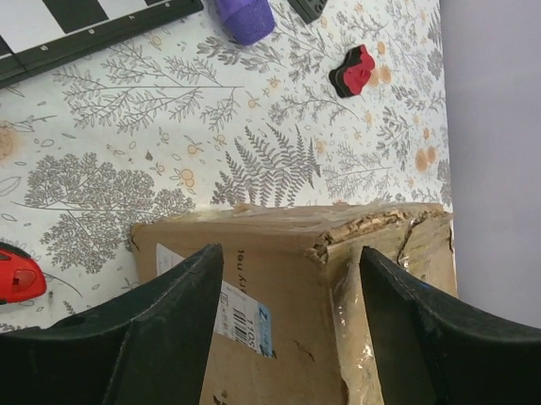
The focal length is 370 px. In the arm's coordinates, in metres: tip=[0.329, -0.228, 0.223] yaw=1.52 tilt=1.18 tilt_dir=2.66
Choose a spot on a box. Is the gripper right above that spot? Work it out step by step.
Box: pixel (278, 374)
Going straight down, the gripper lands at: (291, 254)
Gap right in the image ≈ 0.016 m (measured in the arm's xy plane; from this camera angle, the point appears left of the landing spot)
Gap up in the image ≈ -0.055 m
Image right, in the arm's axes = (cos(yaw), sin(yaw)) = (cos(1.52), sin(1.52)) = (0.051, 0.999)
Image up, in the arm's axes = (-sin(yaw), cos(yaw)) = (-0.999, 0.051)
Move = gap right · image right + gap up · image up = 0.016 · (0.051, 0.999) + (-0.055) · (-0.999, 0.051) = (0.056, 0.013) m
Target = tip + move = (0.329, -0.228) + (0.056, 0.013) = (0.385, -0.215) m
Length of the move = √(0.056² + 0.013²) = 0.057 m
Lined up (within 0.02 m)? 0.057 ≥ 0.02, so no
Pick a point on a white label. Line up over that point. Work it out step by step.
White label: pixel (242, 319)
Going straight down, the gripper lands at: (291, 254)
Gap right in the image ≈ 0.011 m (measured in the arm's xy plane; from this camera angle, the point appears left of the landing spot)
Gap up in the image ≈ -0.033 m
Image right, in the arm's axes = (cos(yaw), sin(yaw)) = (cos(1.52), sin(1.52)) = (0.051, 0.999)
Image up, in the arm's axes = (-sin(yaw), cos(yaw)) = (-0.999, 0.051)
Move = gap right · image right + gap up · image up = 0.011 · (0.051, 0.999) + (-0.033) · (-0.999, 0.051) = (0.034, 0.009) m
Target = tip + move = (0.329, -0.228) + (0.034, 0.009) = (0.363, -0.219) m
Length of the move = √(0.034² + 0.009²) = 0.035 m
Lined up already (within 0.02 m)? 0.035 ≥ 0.02, so no
